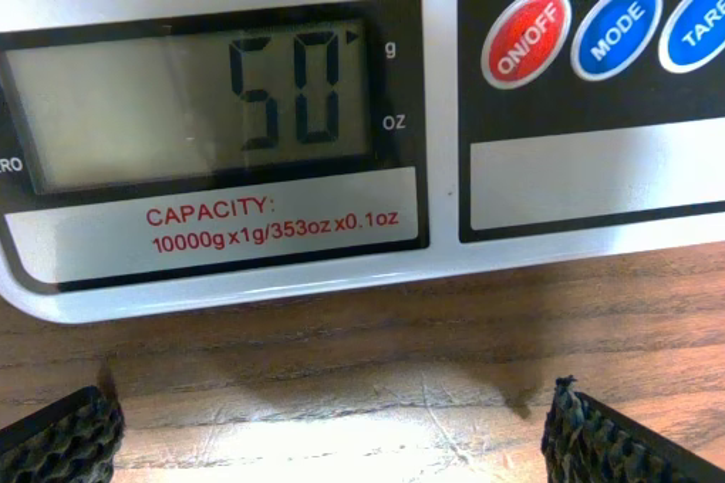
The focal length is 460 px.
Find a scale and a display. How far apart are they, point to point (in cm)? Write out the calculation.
Scale: at (209, 154), depth: about 7.1 cm
Display: at (149, 108), depth: about 6.8 cm
Difference across the image: about 1.0 cm
Depth difference = 7.1 - 6.8 = 0.3 cm
Total distance = sqrt(difference across the image^2 + depth difference^2) = sqrt(1.0^2 + 0.3^2) = 1.0 cm
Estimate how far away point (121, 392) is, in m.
0.10
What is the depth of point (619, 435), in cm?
7.7
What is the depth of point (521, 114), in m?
0.07
